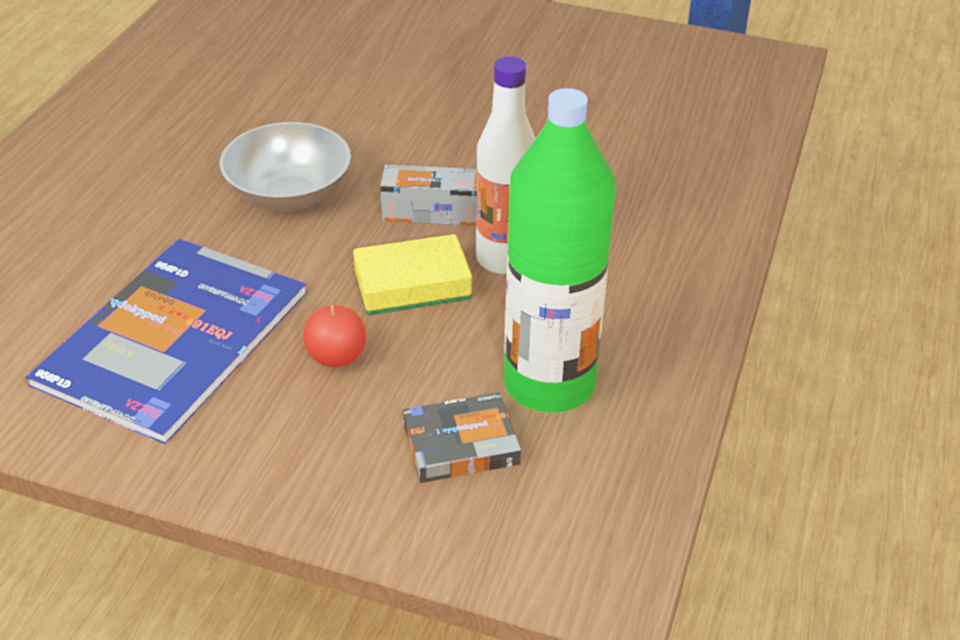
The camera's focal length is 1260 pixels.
**Question:** Need to know the nearer one: the sponge @ (412, 274) or the bottle @ (557, 261). Use a full sentence.
**Answer:** Looking at the sponge @ (412, 274) and the bottle @ (557, 261), the camera sits closer to the bottle.

**Question:** For the spot at (319, 15) and the bowl @ (285, 165), which is farther from the camera? Use a full sentence.
**Answer:** Comparing the bowl @ (285, 165) and the spot at (319, 15), the more distant object is the spot at (319, 15).

**Question:** In the actual world, the box @ (461, 437) is how far from the bottle @ (557, 261), in cm? Use a full sentence.
**Answer:** The distance separating the box @ (461, 437) and the bottle @ (557, 261) is roughly 18.6 centimetres.

